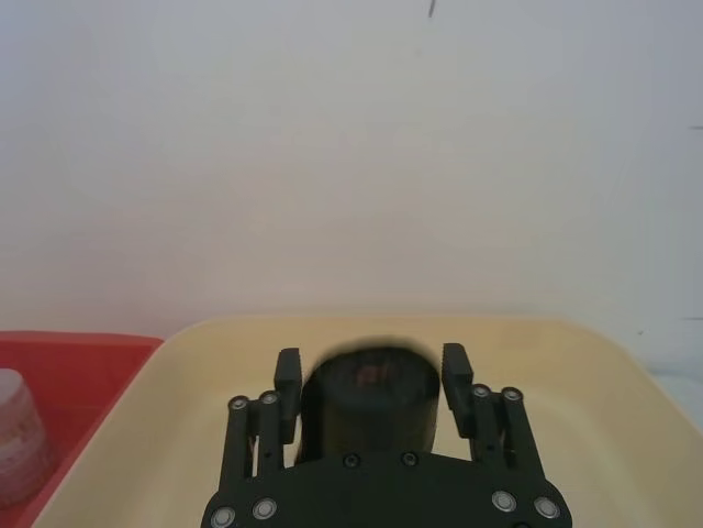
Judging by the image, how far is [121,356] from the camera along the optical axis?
1.017 feet

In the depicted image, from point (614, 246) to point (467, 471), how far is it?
0.294m

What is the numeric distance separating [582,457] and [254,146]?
1.063 feet

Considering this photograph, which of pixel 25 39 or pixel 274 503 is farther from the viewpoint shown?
pixel 25 39

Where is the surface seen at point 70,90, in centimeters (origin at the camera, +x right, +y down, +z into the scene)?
(-20.5, -12.9, 31.8)

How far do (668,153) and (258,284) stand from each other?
1.042 ft

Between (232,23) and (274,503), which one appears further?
(232,23)

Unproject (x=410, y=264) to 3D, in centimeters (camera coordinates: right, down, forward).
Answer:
(5.0, 0.0, 34.5)

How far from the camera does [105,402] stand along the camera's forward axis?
1.064 feet

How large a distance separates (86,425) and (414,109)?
1.079ft

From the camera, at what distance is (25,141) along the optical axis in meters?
0.337

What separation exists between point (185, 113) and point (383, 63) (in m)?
0.148

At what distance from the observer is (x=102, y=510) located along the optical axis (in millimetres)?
229

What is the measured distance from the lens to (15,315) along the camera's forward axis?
0.415m

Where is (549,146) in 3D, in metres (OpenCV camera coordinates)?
(0.138, -0.080, 0.294)

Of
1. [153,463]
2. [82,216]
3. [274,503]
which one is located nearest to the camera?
[274,503]

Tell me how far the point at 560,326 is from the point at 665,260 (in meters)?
0.108

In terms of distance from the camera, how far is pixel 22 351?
1.022 feet

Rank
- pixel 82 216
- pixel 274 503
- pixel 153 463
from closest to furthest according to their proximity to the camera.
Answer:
pixel 274 503, pixel 153 463, pixel 82 216

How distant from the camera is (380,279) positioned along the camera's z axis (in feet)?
1.160

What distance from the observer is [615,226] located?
0.321m

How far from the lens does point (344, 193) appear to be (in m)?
0.326

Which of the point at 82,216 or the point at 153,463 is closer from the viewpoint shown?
the point at 153,463
